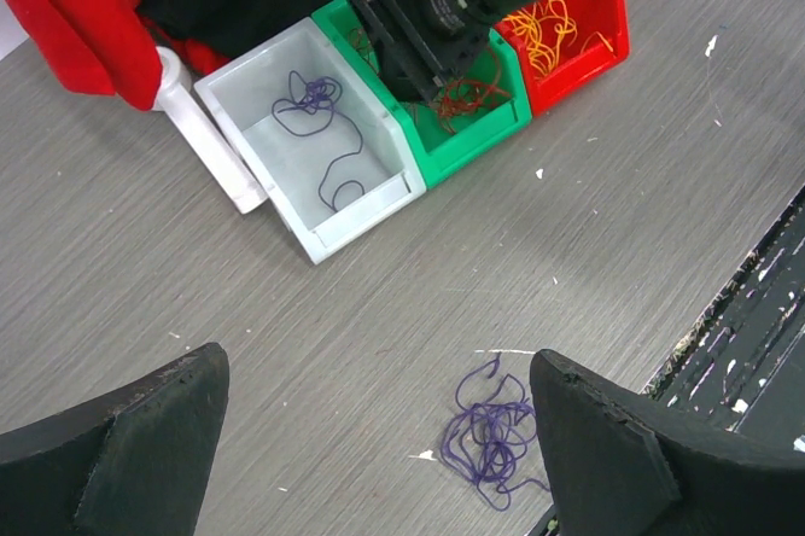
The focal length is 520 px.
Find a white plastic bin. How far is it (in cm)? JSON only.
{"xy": [289, 159], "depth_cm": 50.6}
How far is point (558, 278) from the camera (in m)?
0.47
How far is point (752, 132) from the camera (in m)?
0.50
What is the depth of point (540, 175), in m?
0.50
